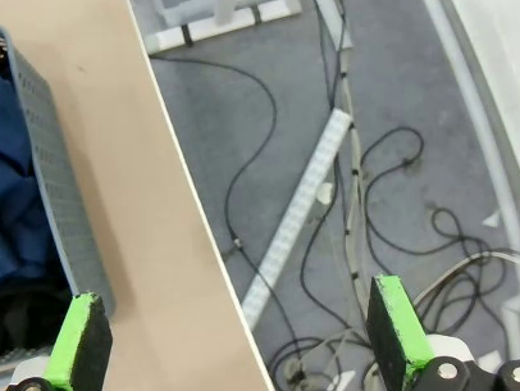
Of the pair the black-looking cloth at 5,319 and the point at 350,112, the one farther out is the point at 350,112.
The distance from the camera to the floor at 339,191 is 1.4 m.
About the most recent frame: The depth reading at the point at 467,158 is 1.4 m.
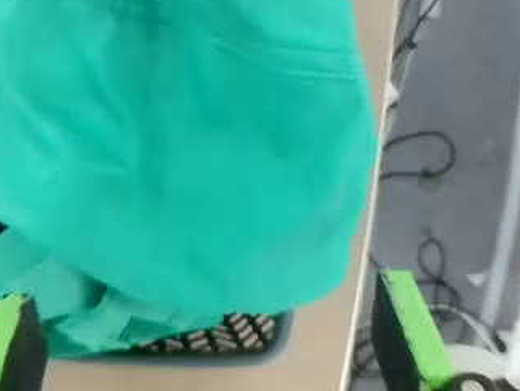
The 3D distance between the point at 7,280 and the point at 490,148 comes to 1.5 m.
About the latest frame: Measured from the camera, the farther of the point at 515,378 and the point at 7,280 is the point at 515,378.
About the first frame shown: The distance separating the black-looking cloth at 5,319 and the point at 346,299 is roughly 1.1 m.
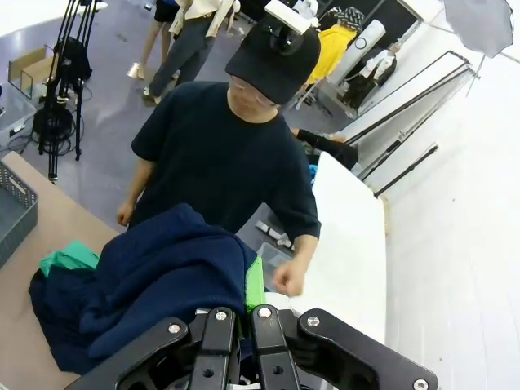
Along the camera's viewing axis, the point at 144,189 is 1.0 m out.
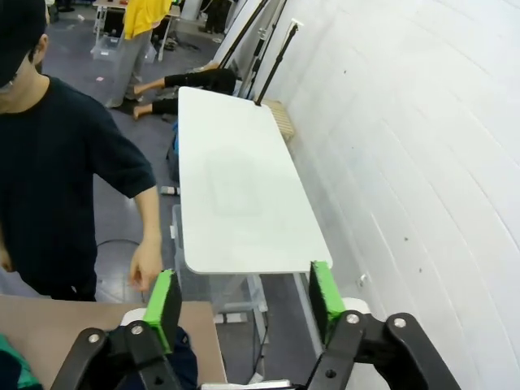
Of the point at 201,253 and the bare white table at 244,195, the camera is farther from the bare white table at 244,195.
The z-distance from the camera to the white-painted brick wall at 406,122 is 1.4 m.
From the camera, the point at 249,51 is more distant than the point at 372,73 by 1.5 m.
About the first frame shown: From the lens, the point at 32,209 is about 0.3 m away.
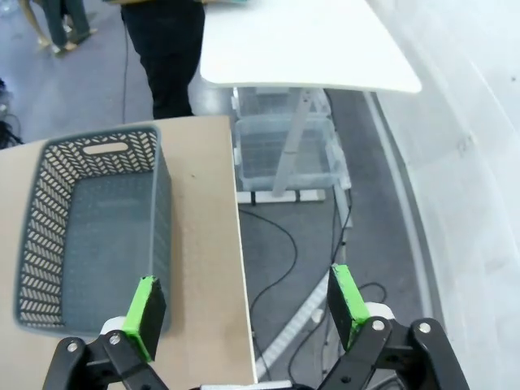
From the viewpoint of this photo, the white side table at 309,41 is 0.7 m away.
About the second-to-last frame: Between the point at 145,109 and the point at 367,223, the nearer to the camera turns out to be the point at 367,223.
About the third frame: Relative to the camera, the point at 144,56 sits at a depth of 2.6 m.
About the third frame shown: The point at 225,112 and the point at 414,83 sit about 3.7 m from each other.
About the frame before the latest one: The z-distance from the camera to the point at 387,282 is 1.4 m.
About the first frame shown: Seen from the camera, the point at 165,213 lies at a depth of 0.5 m.
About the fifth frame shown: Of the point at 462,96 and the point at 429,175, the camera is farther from the point at 429,175.
